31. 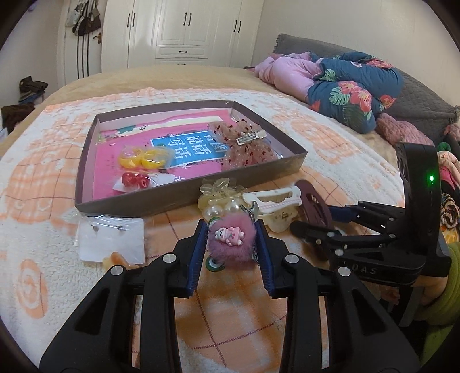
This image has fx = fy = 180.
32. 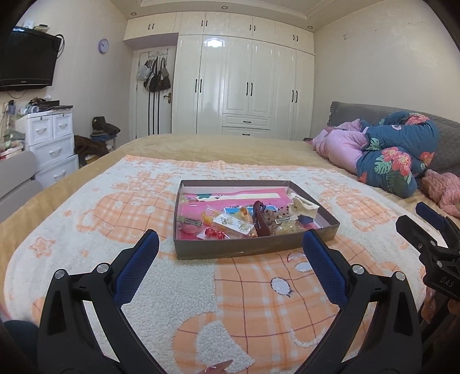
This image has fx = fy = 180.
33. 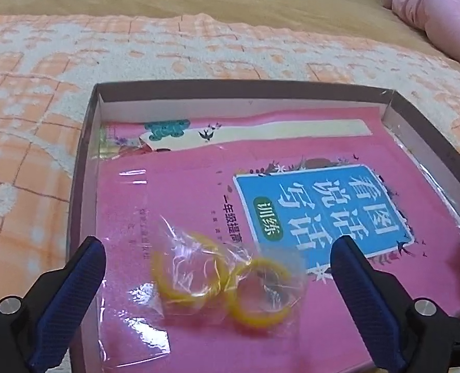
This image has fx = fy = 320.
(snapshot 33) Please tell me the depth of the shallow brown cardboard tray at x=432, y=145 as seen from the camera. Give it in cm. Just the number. 26.7
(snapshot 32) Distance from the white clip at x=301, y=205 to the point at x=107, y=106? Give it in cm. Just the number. 289.5
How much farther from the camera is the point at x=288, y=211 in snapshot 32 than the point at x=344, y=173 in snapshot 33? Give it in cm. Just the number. 9.5
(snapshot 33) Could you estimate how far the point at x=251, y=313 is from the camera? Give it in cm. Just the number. 15.4
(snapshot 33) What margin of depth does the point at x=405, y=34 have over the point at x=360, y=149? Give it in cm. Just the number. 47.1
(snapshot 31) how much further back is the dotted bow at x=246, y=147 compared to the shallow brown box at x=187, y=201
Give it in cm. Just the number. 6.2
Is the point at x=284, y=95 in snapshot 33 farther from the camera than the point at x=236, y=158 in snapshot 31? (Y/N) Y.
